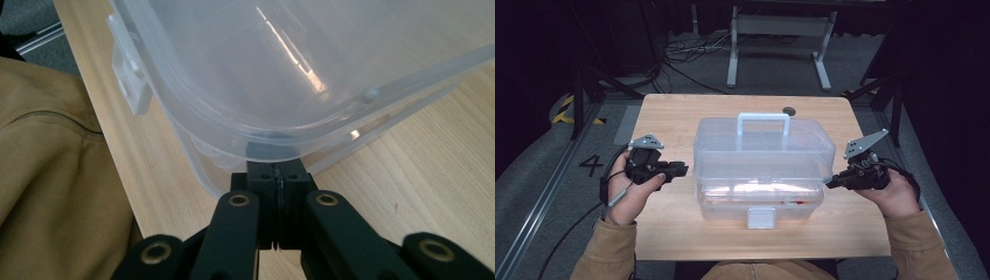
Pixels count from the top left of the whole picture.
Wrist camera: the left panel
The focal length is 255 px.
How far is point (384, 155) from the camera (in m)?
0.241
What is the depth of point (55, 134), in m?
0.247
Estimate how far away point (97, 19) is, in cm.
34.2
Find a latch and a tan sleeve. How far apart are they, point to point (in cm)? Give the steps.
Latch: pixel (128, 88), depth ≈ 22.8 cm
Tan sleeve: pixel (53, 192), depth ≈ 22.7 cm
Gap across the image ≈ 11.7 cm
Depth gap = 22.8 - 22.7 = 0.1 cm
Distance = √(gap across the image² + depth gap²) = √(11.7² + 0.1²) = 11.7 cm
